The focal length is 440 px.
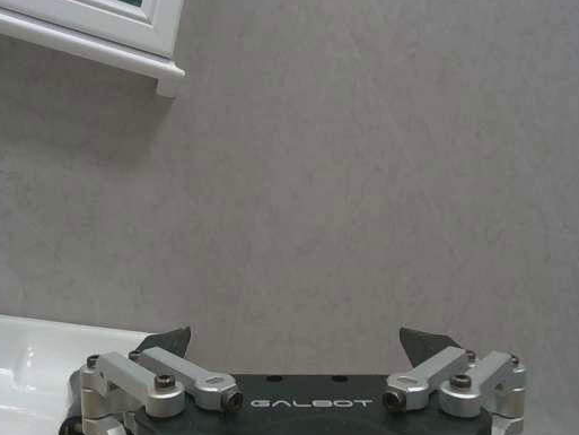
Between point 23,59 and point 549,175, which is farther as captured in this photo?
point 549,175

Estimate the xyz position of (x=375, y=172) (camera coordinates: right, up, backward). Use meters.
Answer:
(0.150, 0.079, -0.782)

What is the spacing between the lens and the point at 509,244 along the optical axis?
890 millimetres

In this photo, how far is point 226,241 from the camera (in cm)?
70.3

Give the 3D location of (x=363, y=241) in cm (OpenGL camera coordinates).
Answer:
(13.1, -4.3, -78.2)

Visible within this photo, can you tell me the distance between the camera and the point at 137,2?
21.93 inches

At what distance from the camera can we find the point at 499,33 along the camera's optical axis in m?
0.857

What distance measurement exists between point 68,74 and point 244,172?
29.0 centimetres

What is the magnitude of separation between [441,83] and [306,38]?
0.894 feet

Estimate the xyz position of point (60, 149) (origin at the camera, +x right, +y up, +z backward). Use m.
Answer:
(-0.329, 0.097, -0.615)

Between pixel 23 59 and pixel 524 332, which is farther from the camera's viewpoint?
pixel 524 332

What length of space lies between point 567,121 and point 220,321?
0.813 meters

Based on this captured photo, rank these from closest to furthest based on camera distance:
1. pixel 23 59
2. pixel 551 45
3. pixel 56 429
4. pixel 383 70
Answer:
1. pixel 56 429
2. pixel 23 59
3. pixel 383 70
4. pixel 551 45

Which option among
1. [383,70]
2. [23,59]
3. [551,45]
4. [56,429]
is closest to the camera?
[56,429]

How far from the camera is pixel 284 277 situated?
0.739 metres

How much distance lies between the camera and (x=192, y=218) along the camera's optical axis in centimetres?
68.3

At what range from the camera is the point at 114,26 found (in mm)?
527

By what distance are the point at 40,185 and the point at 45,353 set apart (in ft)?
0.776

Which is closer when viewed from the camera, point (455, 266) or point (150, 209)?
point (150, 209)

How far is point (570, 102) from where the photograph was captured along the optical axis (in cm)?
92.7

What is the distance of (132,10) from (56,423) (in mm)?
508

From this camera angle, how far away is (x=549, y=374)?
0.942 metres

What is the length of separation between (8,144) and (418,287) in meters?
0.712
